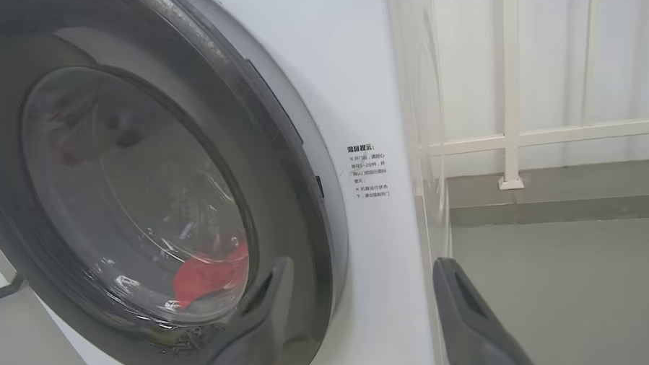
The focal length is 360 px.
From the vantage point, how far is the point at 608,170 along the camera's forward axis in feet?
3.214

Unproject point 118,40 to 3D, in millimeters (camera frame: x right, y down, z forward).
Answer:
(-147, -101, 269)

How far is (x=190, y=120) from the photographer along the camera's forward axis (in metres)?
0.275

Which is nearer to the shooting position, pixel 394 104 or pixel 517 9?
pixel 394 104

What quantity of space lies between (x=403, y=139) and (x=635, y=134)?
0.977 meters

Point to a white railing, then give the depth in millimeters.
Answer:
[611, 128], 876 millimeters

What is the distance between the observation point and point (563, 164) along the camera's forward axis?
3.374 ft

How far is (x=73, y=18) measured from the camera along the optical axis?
271mm

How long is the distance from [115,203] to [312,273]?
1.132ft

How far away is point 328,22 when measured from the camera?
0.824 ft

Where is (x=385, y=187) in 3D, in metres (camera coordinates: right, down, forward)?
(0.050, 0.005, 0.283)

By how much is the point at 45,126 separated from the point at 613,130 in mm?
1171

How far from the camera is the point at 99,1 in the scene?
24.9 centimetres

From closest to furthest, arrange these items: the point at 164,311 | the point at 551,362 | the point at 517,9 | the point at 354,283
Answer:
the point at 354,283
the point at 164,311
the point at 551,362
the point at 517,9

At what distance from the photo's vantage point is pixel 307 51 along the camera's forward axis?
26.4 cm

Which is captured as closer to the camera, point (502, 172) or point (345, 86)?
point (345, 86)

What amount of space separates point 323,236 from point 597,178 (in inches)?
41.78

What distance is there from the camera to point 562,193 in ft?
3.068
